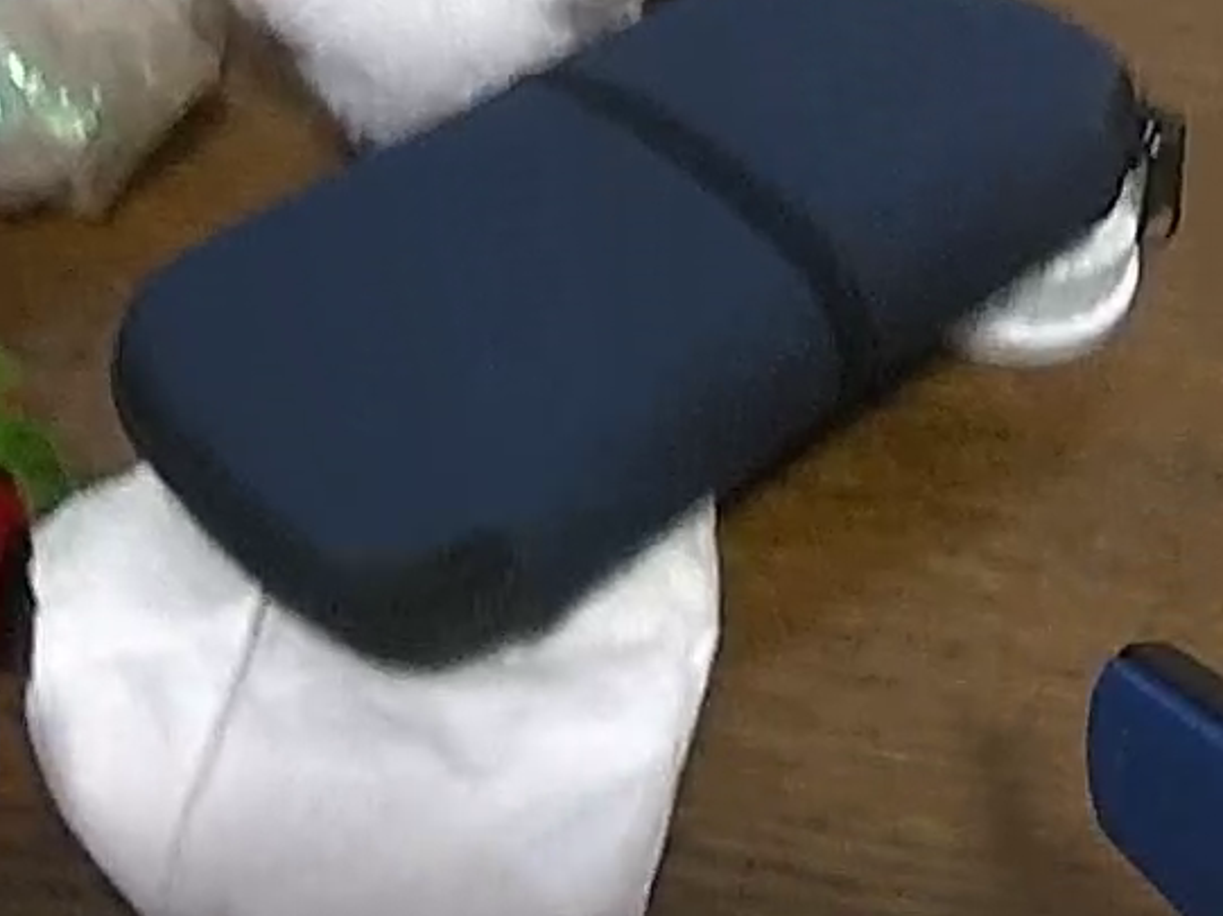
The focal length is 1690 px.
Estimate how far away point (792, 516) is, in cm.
22.2
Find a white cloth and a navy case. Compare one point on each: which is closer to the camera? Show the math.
White cloth: pixel (399, 867), depth ~ 16.9 cm
Navy case: pixel (487, 358), depth ~ 19.2 cm
Depths: 16.9 < 19.2
Answer: white cloth
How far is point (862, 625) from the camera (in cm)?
20.9
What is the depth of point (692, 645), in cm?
19.2
